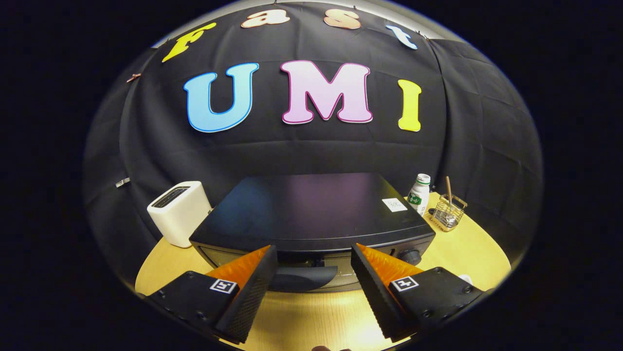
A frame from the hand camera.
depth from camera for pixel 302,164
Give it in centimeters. 63.0
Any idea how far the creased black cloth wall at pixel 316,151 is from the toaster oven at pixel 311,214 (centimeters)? 45.1
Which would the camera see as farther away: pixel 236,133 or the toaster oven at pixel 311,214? pixel 236,133
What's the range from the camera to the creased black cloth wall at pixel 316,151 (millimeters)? 619
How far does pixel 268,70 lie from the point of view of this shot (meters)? 0.442
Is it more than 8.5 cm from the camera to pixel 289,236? yes
